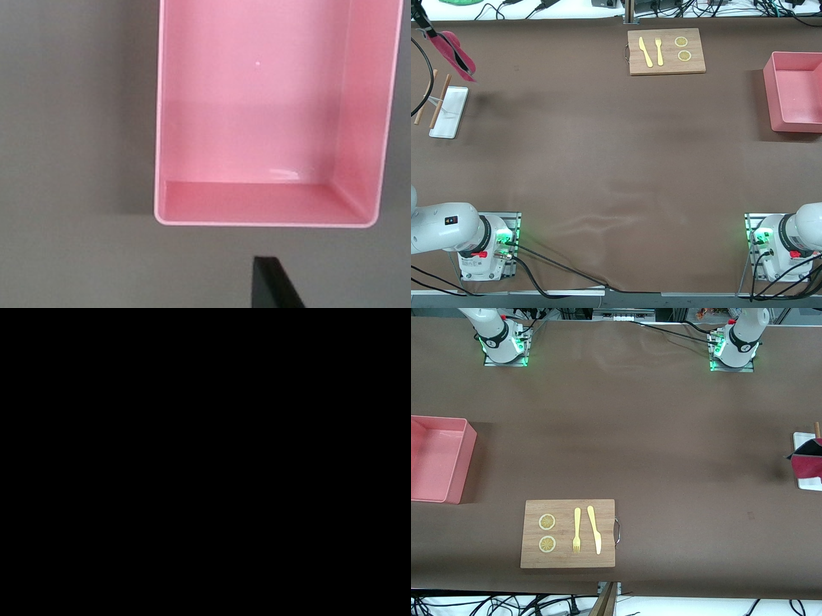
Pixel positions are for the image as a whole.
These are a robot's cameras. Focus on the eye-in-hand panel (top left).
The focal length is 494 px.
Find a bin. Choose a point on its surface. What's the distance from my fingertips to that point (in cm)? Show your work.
Where the fingertips would meet: at (111, 265), depth ≈ 16.4 cm
Bin: at (379, 71), depth ≈ 52.0 cm
Forward = object depth − fingertip depth = 52.0 − 16.4 = 35.6 cm
Right of the fingertips ≈ 26.0 cm
Down from the fingertips ≈ -7.5 cm
Total distance = √(forward² + right² + down²) = √(35.6² + 26.0² + (-7.5)²) = 44.7 cm
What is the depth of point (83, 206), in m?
0.628
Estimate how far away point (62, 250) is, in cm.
63.8
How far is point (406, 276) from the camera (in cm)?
64.5
